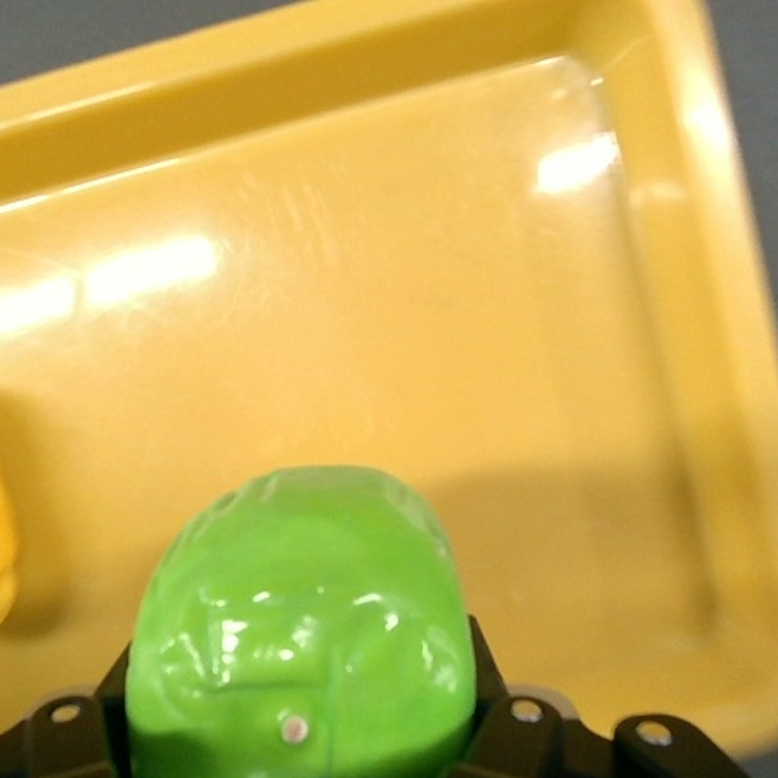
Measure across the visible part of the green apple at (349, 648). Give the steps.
Physical size: about 5.8 cm
Edges: (130, 648), (473, 648)
Apparent size = 473 - 130 = 343 px
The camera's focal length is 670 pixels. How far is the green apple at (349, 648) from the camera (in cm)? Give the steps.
Depth = focal length * physical size / apparent size = 670 * 5.8 / 343 = 11.3 cm
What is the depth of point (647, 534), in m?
0.23
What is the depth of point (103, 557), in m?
0.23
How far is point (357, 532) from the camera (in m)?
0.12
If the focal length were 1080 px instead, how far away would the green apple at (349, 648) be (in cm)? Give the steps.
Depth = focal length * physical size / apparent size = 1080 * 5.8 / 343 = 18.3 cm
